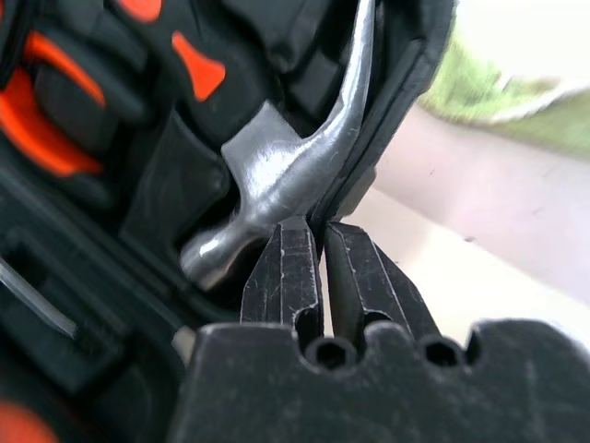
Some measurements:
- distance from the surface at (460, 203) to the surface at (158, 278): 15.4 centimetres
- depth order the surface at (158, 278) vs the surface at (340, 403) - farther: The surface at (158, 278)
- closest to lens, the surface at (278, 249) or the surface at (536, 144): The surface at (278, 249)
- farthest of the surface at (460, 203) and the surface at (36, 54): The surface at (460, 203)
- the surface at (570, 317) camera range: 16.0 centimetres
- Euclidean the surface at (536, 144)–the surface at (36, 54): 26.3 centimetres
